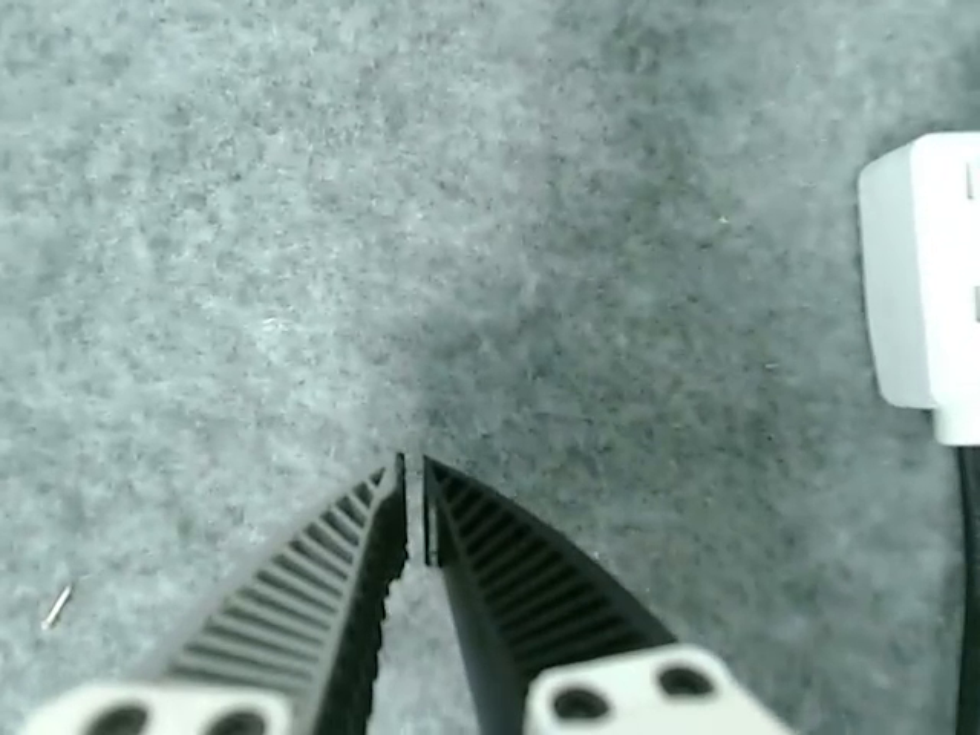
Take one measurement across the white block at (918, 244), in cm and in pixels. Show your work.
Physical size: about 4.9 cm
Edge pixels: (918, 138), (918, 408)
Size in pixels = 408 - 138 = 270 px
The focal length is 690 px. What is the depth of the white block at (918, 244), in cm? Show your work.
Depth = focal length * physical size / size in pixels = 690 * 4.9 / 270 = 12.5 cm
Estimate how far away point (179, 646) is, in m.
0.080
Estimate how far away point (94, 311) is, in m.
0.147
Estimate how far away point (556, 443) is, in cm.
14.3
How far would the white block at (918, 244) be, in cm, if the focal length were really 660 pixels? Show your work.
Depth = focal length * physical size / size in pixels = 660 * 4.9 / 270 = 12.0 cm
